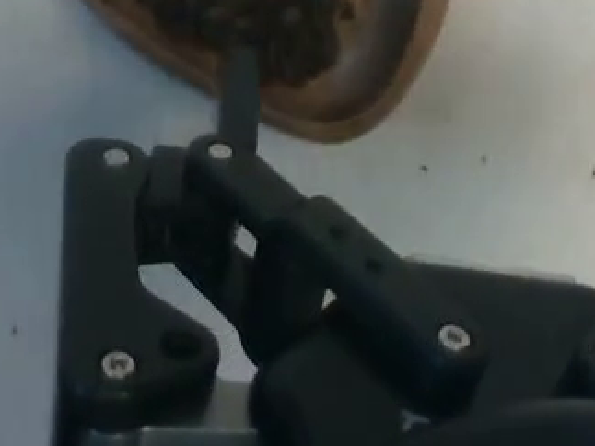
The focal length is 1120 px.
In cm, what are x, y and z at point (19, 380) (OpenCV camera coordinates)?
(-9.2, 5.2, 36.8)

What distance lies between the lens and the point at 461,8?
0.979 ft

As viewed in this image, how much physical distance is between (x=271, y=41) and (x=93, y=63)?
0.050 metres

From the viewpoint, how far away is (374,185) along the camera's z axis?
1.076ft

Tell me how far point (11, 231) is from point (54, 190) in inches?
0.79

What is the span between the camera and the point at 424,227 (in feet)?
1.104

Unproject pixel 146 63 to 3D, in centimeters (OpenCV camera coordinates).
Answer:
(-4.1, -4.3, 30.5)

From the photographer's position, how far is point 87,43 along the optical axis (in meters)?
0.302

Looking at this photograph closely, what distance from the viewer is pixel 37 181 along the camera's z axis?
0.325 m

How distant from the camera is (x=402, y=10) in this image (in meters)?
0.288

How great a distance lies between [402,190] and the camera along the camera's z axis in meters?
0.330

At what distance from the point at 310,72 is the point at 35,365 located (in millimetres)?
139

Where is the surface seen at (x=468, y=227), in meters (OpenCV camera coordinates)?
(0.052, 0.001, 0.337)

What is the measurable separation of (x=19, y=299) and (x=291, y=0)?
132 mm

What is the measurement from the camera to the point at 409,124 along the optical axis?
1.040 ft

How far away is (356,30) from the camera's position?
11.65 inches
